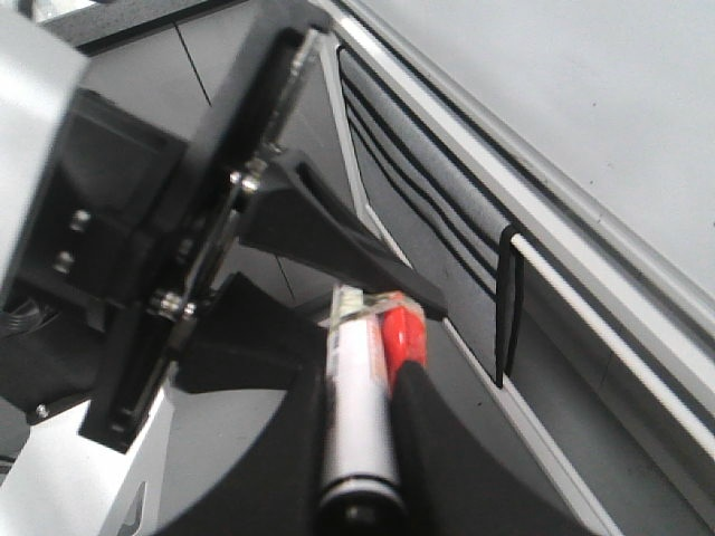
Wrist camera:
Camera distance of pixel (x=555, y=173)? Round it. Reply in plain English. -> That's 36 centimeters.
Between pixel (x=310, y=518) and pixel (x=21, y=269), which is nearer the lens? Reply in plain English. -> Should be pixel (x=310, y=518).
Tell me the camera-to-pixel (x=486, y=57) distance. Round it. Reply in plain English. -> The camera is 38 centimeters from pixel (x=486, y=57).
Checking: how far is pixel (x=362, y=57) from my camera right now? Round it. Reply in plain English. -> I'd estimate 62 centimeters.
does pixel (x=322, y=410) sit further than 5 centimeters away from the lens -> Yes
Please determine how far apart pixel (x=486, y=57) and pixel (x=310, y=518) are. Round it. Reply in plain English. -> Just about 37 centimeters.
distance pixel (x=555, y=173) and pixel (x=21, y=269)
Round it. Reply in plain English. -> approx 31 centimeters
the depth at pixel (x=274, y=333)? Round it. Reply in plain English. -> Its depth is about 18 centimeters.
